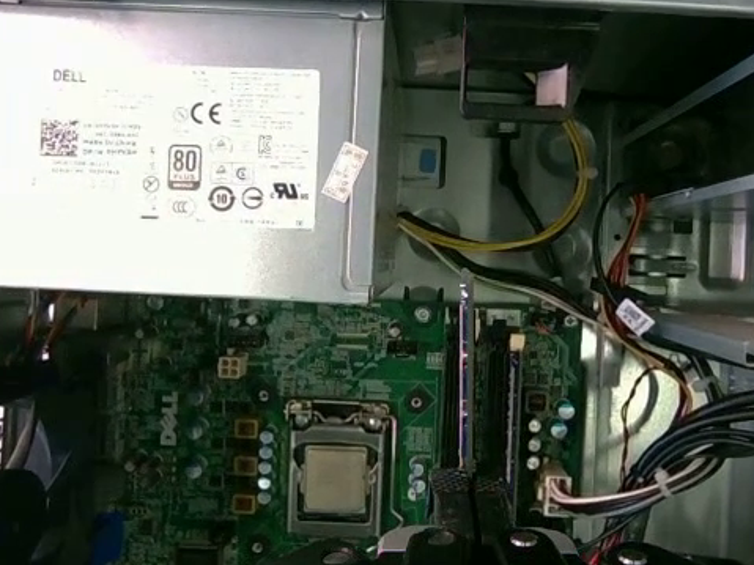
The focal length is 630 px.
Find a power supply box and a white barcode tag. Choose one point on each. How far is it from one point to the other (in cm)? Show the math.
Power supply box: pixel (148, 145), depth ≈ 16.6 cm
White barcode tag: pixel (348, 164), depth ≈ 16.6 cm
Offset across the image ≈ 5.4 cm
Depth offset = 16.6 − 16.6 = 0.0 cm
Distance = √(offset across the image² + depth offset²) = √(5.4² + 0.0²) = 5.4 cm
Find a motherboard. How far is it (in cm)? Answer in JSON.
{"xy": [274, 425], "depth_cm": 30.4}
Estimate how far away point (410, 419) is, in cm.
30.6
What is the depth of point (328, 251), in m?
0.166
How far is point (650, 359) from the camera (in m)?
0.292
